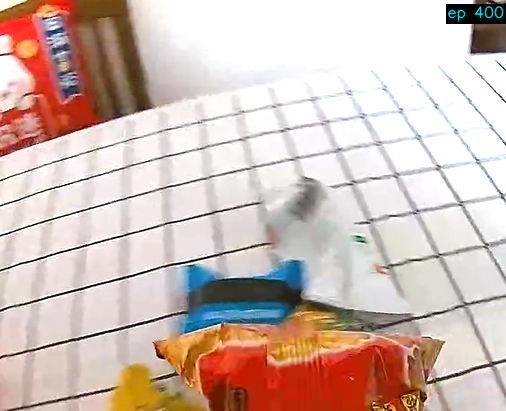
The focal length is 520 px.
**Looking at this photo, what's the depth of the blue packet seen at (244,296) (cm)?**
30.1 cm

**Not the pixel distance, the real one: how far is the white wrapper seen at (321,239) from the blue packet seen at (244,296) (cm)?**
6.6 cm

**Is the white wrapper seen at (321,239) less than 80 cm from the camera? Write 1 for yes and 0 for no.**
1

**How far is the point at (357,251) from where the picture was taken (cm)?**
32.4 cm

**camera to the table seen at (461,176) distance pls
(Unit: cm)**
40.8 cm

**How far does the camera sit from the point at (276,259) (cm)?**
37.0 cm

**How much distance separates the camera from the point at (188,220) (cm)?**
41.6 cm

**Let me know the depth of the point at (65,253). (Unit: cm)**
41.4 cm

